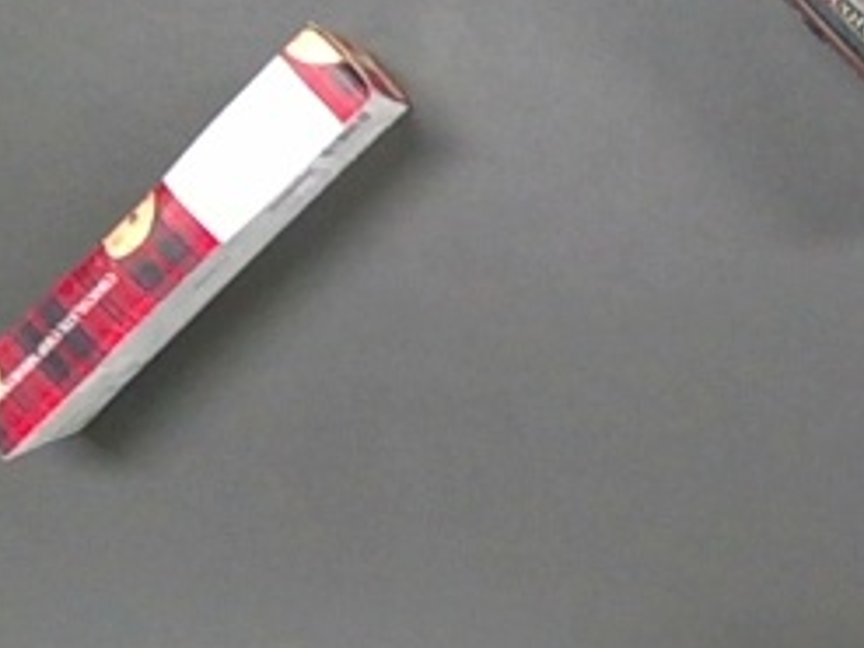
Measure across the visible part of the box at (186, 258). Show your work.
True span: about 5.0 cm
Endpoints: (135, 207), (216, 288)
Span in pixels = sqrt((216 - 135)^2 + (288 - 207)^2) = 115 px
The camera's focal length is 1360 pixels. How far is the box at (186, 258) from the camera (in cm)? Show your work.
Distance from the camera = focal length * true span / span in pixels = 1360 * 5.0 / 115 = 59.1 cm
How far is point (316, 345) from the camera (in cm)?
65.9
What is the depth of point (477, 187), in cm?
63.9
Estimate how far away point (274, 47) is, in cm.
63.0
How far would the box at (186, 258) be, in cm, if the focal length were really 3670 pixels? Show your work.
Distance from the camera = focal length * true span / span in pixels = 3670 * 5.0 / 115 = 159.6 cm
